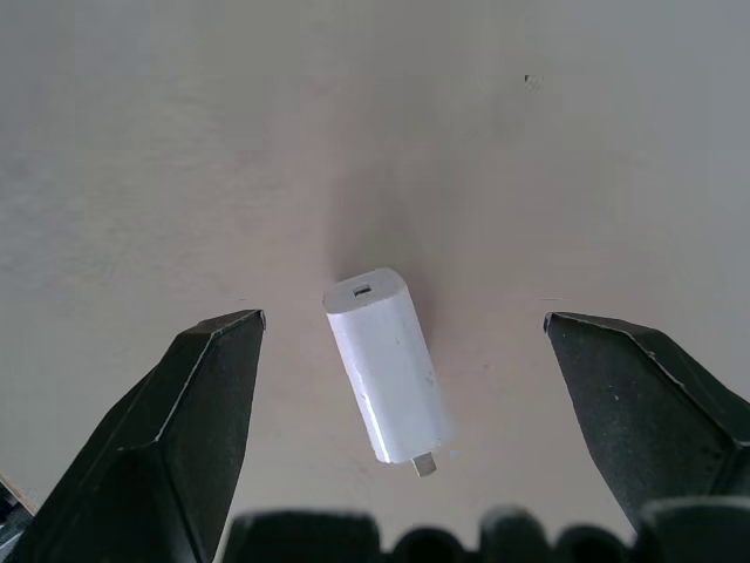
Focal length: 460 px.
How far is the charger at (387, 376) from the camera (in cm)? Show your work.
Actual size ≈ 2.4 cm
Opposite edges: (353, 388), (430, 362)
Size in the image = √((430 - 353)² + (388 - 362)²) = 81 px
Depth = focal length · actual size / size in the image = 460 · 2.4 / 81 = 13.6 cm
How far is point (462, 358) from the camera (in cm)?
15.7
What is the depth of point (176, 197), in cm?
14.1
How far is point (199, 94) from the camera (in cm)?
13.4
